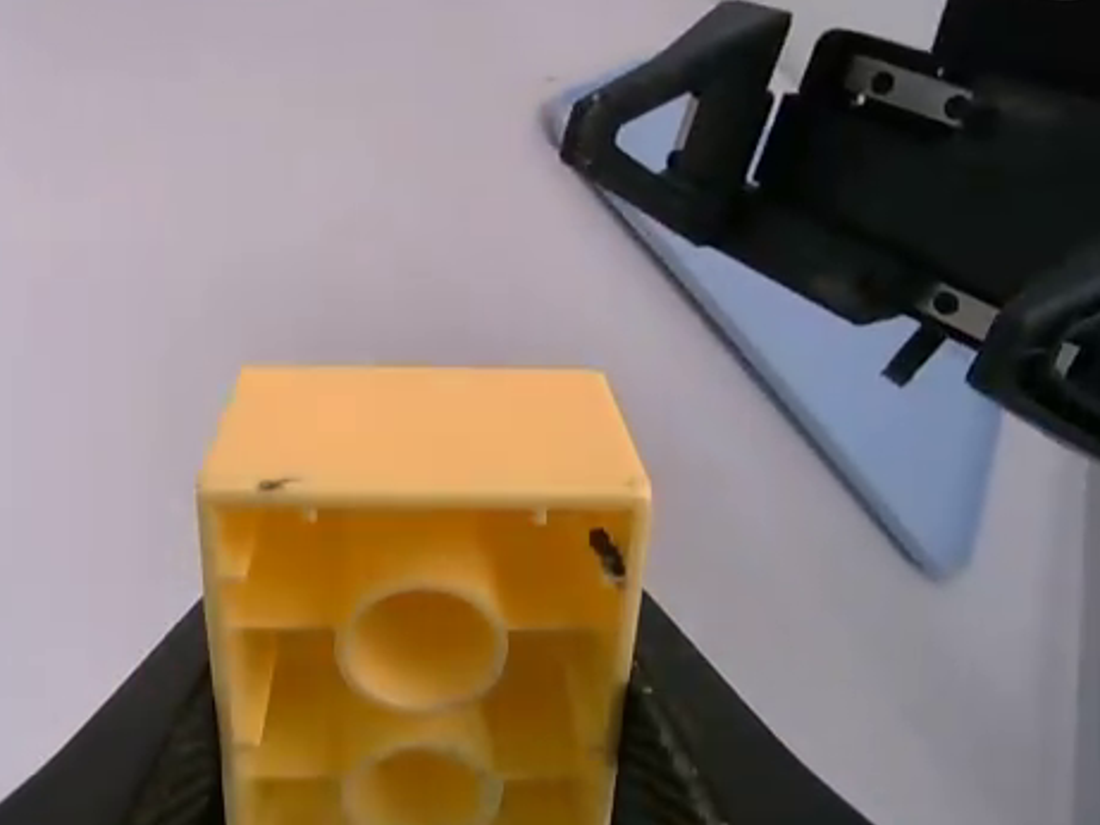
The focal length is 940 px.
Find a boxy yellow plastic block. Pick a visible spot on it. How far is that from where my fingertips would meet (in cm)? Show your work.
Where the fingertips would meet: at (419, 625), depth: about 9.5 cm
Boxy yellow plastic block: at (428, 535), depth: about 6.8 cm
Ahead = object depth - fingertip depth = 6.8 - 9.5 = -2.7 cm
Right of the fingertips: about 0.1 cm
Down from the fingertips: about -1.7 cm
Straight-line distance = sqrt(ahead^2 + right^2 + down^2) = sqrt((-2.7)^2 + 0.1^2 + (-1.7)^2) = 3.2 cm
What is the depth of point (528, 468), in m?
0.066
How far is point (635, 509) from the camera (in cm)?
6.4
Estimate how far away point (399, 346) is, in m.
0.410
